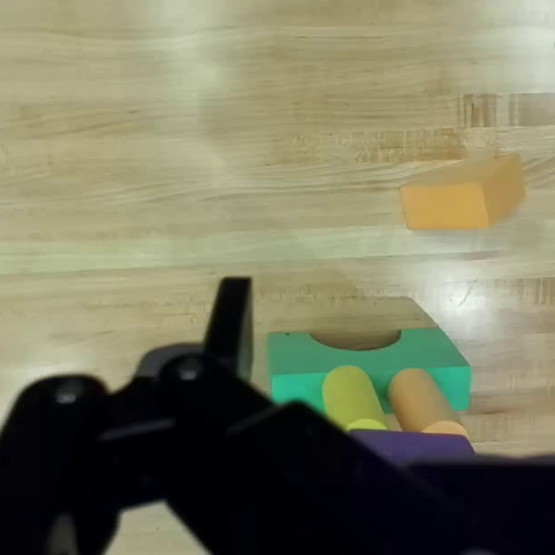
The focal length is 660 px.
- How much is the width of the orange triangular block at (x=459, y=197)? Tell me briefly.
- About 0.055 meters, judging by the image.
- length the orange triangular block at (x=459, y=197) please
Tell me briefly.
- close to 0.100 meters
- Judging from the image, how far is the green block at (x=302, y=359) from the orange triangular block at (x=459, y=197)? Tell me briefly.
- Roughly 0.179 meters in a straight line.
